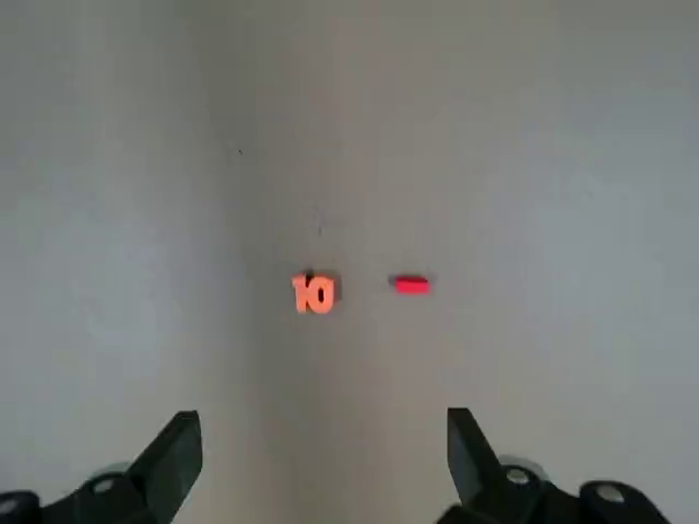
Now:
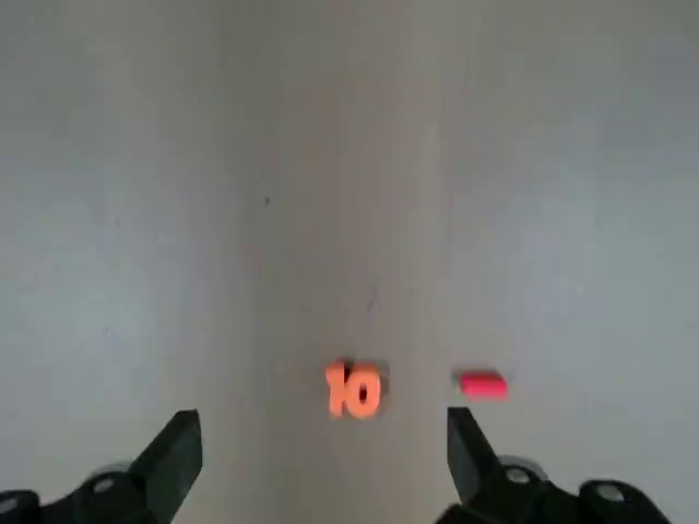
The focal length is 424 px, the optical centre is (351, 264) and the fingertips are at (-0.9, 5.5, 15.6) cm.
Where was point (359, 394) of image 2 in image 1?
[318, 295]
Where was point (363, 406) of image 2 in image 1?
[321, 304]
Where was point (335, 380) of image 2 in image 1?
[299, 285]
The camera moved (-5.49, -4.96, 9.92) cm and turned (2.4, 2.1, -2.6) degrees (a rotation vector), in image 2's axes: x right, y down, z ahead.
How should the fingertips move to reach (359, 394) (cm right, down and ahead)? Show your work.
Same point in image 1: (318, 295)
Lens distortion: small
Corrected for the turn = (318, 295) rotated by (-2.4, -2.1, 2.6) degrees = (300, 311)
Disparity in y = 311 − 394 = -83 px
Pixels from centre = 311 − 264 = 47 px
Depth = (focal length × move down − pixels from centre × move ahead) ÷ disparity = (424 × (-4.96) − 47 × 9.92) ÷ (-83) = (-2103.04 − 466.24) ÷ (-83) = -2569.28 ÷ (-83) = 31.0 cm
Right of the camera = (x − centre x) × depth ÷ focal length = (359 − 351) × 31.0 ÷ 424 = 0.6 cm
Down from the camera = (y − centre y) × depth ÷ focal length = (394 − 264) × 31.0 ÷ 424 = 9.5 cm
Offset = (right, down, depth) − fingertips = (0.6, 9.5, 31.0) − (-0.9, 5.5, 15.6) = (1.5, 4.0, 15.4) cm
If I closed now, would that point be between the fingertips? no
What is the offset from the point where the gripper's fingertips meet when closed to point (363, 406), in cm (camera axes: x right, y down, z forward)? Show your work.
Same point in image 1: (321, 304)
Lens distortion: small
Corrected for the turn = (321, 304) rotated by (-2.4, -2.1, 2.6) degrees = (303, 320)
Disparity in y = 320 − 406 = -86 px
Pixels from centre = 320 − 264 = 56 px
Depth = (focal length × move down − pixels from centre × move ahead) ÷ disparity = (424 × (-4.96) − 56 × 9.92) ÷ (-86) = (-2103.04 − 555.52) ÷ (-86) = -2658.56 ÷ (-86) = 30.9 cm
Right of the camera = (x − centre x) × depth ÷ focal length = (363 − 351) × 30.9 ÷ 424 = 0.9 cm
Down from the camera = (y − centre y) × depth ÷ focal length = (406 − 264) × 30.9 ÷ 424 = 10.3 cm
Offset = (right, down, depth) − fingertips = (0.9, 10.3, 30.9) − (-0.9, 5.5, 15.6) = (1.8, 4.8, 15.3) cm
If I closed now, would that point be between the fingertips? no
